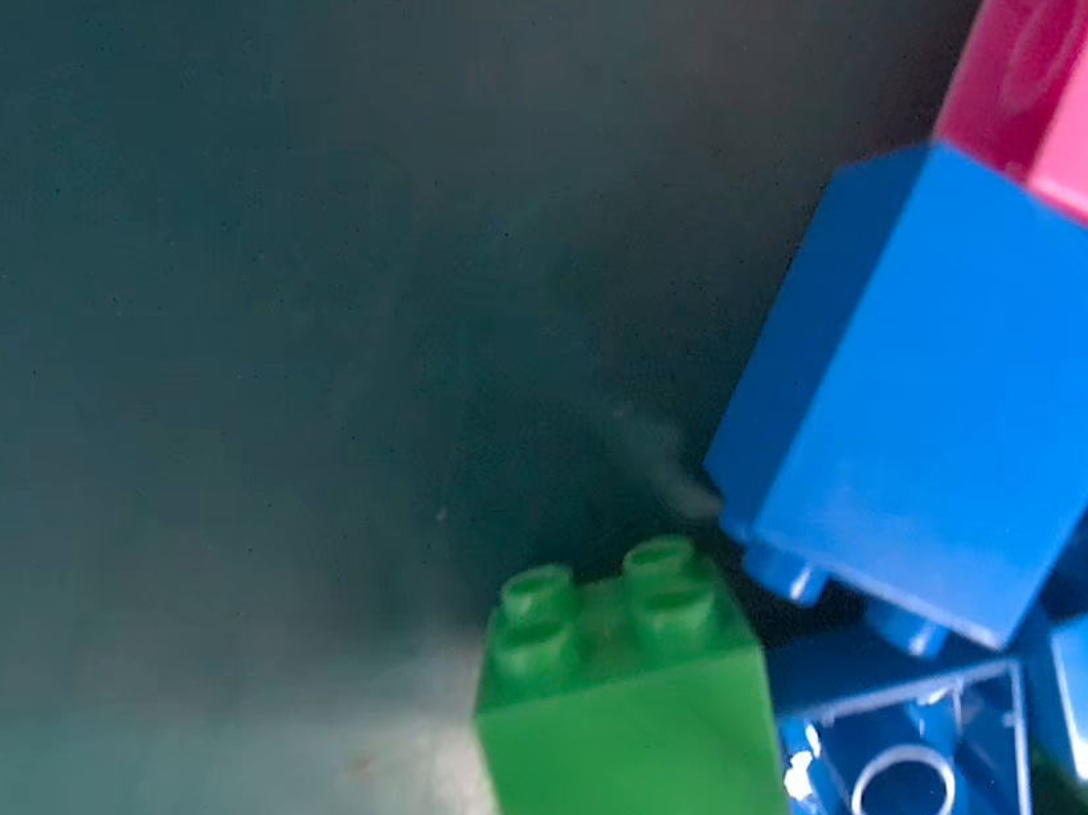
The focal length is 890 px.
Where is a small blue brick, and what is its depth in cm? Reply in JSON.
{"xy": [899, 730], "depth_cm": 11.0}
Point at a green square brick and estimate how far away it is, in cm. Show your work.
Pixel: (626, 697)
Endpoints: (501, 805), (776, 737)
Apparent span = √((776 − 501)² + (805 − 737)²) = 283 px
Actual span ≈ 3.1 cm
Depth = focal length × actual span ÷ apparent span = 890 × 3.1 ÷ 283 = 9.7 cm
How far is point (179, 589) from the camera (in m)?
0.118
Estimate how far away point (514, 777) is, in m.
0.097
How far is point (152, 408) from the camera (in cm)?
11.1
